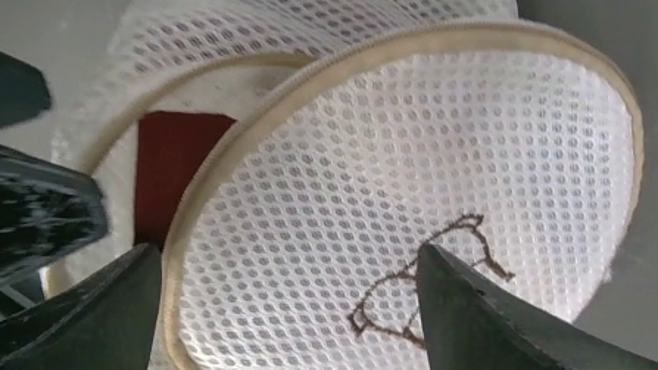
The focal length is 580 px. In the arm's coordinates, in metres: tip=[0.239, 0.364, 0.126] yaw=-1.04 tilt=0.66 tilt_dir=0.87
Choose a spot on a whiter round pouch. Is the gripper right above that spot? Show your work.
Whiter round pouch: at (485, 142)
Going straight down, the gripper lands at: (301, 237)
Gap right in the image ≈ 0.049 m
Gap up in the image ≈ 0.026 m
Image right, in the arm's axes = (cos(yaw), sin(yaw)) = (cos(-1.04), sin(-1.04)) = (0.506, -0.862)
Image up, in the arm's axes = (-sin(yaw), cos(yaw)) = (0.862, 0.506)
Move = gap right × image right + gap up × image up = 0.049 × (0.506, -0.862) + 0.026 × (0.862, 0.506) = (0.047, -0.029) m
New position = tip + move = (0.239, 0.364) + (0.047, -0.029) = (0.286, 0.335) m
Length of the move = √(0.047² + (-0.029)²) = 0.055 m
Lined up (within 0.02 m)? 0.055 ≥ 0.02, so no
